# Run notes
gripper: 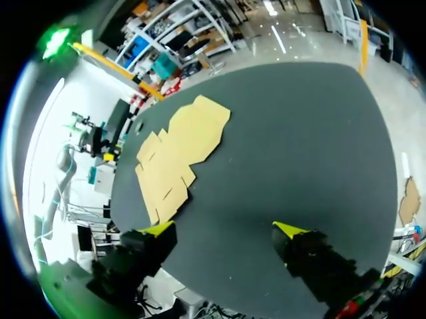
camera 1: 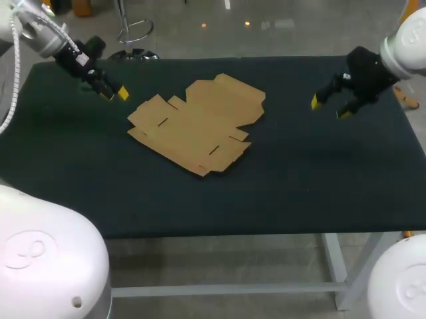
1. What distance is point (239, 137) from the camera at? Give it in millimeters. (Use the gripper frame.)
314 millimeters.
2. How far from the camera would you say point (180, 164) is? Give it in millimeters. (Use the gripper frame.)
382 millimeters.
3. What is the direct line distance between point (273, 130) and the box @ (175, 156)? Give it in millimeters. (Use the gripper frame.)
284 millimeters.
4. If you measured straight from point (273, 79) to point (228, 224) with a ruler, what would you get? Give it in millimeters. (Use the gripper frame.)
390 millimeters.
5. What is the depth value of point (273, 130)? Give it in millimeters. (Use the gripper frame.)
275 millimeters.
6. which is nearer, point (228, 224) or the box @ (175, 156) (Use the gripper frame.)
Point (228, 224).
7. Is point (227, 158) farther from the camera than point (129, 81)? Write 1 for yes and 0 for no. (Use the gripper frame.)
0
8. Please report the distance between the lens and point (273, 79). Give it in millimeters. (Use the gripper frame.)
311 millimeters.
